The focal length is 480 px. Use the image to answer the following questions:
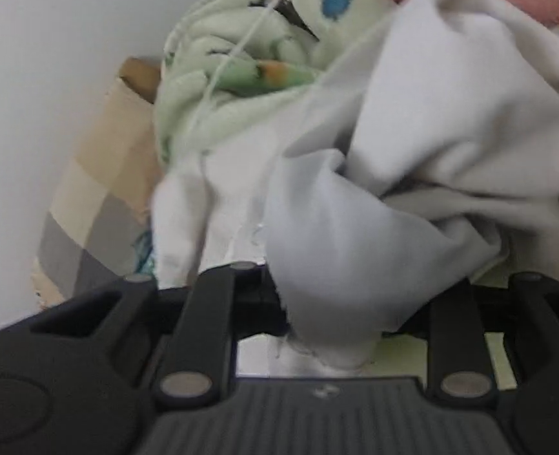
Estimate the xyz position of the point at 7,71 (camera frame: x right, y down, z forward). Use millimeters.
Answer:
(-781, -395, 1147)

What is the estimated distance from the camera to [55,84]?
1.21m

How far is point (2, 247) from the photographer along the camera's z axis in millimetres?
1348

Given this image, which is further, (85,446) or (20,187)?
(20,187)

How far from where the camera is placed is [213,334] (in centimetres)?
7.6

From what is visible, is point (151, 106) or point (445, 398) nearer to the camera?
point (445, 398)

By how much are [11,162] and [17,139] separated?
7.2 cm

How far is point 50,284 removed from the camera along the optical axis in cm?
124.4

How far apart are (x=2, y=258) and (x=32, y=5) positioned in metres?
0.78

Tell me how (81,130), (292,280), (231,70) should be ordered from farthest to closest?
(81,130), (231,70), (292,280)

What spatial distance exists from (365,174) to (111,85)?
1336 millimetres

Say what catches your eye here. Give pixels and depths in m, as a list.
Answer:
- checked cushion (94, 197): 1.155 m

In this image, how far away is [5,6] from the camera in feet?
3.50

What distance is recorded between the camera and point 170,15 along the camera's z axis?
1.25m

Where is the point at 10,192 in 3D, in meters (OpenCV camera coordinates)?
(-0.813, -0.069, 1.289)

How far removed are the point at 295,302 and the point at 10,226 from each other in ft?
4.90

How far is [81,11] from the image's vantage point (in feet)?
3.78

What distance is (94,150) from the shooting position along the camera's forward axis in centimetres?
116.1
